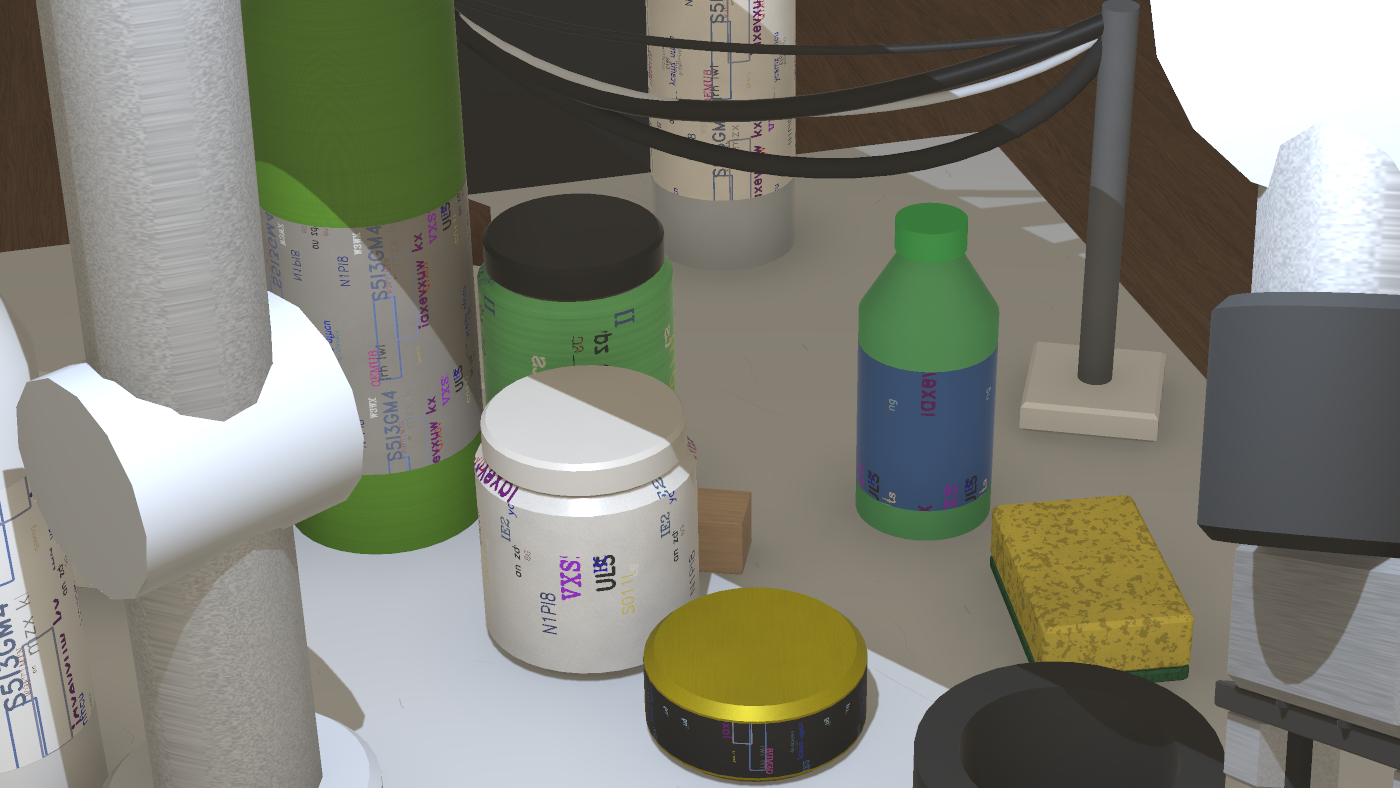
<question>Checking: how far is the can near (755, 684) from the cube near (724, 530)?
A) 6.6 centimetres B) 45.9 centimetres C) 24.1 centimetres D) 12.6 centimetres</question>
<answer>D</answer>
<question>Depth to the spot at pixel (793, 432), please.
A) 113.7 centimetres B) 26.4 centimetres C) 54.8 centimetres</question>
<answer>A</answer>
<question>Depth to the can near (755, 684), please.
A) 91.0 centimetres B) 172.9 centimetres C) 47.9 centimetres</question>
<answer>A</answer>
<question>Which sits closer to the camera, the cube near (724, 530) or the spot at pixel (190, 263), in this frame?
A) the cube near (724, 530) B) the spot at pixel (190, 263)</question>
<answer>B</answer>
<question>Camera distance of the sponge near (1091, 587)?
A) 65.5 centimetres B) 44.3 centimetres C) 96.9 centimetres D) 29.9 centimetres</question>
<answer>C</answer>
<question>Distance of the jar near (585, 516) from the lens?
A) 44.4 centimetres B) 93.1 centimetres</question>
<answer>B</answer>
